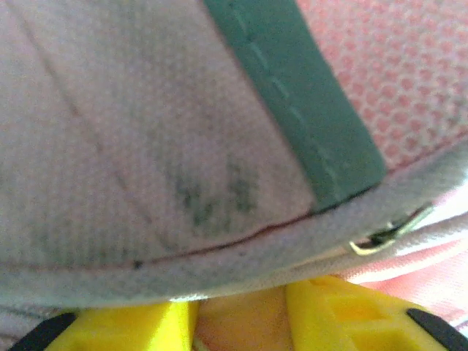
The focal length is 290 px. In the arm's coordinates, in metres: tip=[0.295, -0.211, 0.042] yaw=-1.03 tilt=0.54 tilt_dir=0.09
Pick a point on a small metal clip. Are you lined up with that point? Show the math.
Small metal clip: at (387, 235)
Where the gripper would land: (239, 280)
Error right in the picture ~ 0.023 m
Error up in the picture ~ 0.021 m
Picture right, in the arm's axes = (cos(yaw), sin(yaw)) = (cos(-1.03), sin(-1.03)) = (0.515, -0.857)
Picture up, in the arm's axes = (-sin(yaw), cos(yaw)) = (0.857, 0.515)
Move = error right * picture right + error up * picture up = 0.023 * (0.515, -0.857) + 0.021 * (0.857, 0.515) = (0.030, -0.009) m
New position = tip + move = (0.295, -0.211) + (0.030, -0.009) = (0.325, -0.220) m
Distance to move = sqrt(0.030**2 + (-0.009)**2) = 0.031 m
Lined up (within 0.02 m)? 0.031 >= 0.02, so no
